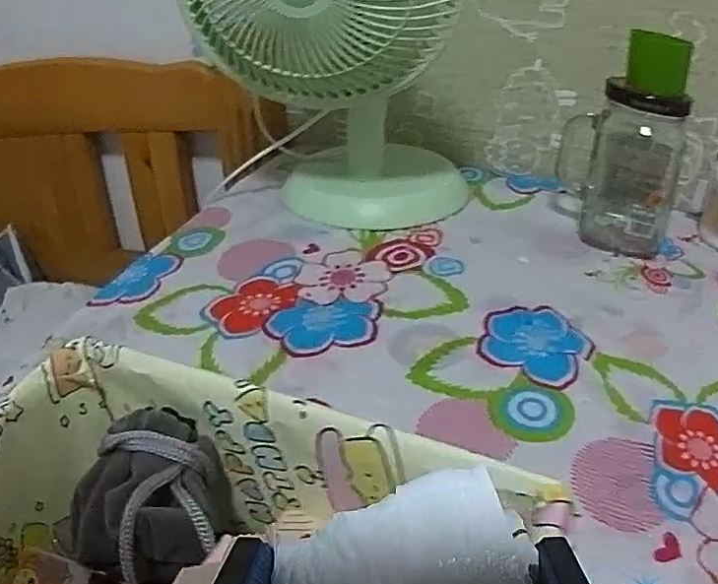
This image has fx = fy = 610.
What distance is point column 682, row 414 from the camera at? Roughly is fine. 32 centimetres
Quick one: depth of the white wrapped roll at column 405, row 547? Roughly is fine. 11 centimetres
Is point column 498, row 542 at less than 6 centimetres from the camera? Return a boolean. false
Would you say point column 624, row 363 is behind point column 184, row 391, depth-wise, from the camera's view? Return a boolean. true
